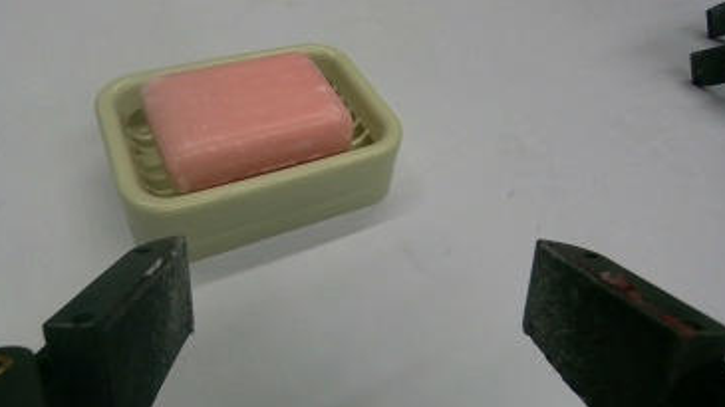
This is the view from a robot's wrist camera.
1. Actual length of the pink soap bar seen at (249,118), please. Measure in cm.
7.5 cm.
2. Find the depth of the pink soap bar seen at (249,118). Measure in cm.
16.6 cm.
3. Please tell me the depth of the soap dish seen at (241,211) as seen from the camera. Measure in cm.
16.9 cm.
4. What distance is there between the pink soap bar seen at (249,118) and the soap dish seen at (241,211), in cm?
3.6 cm.
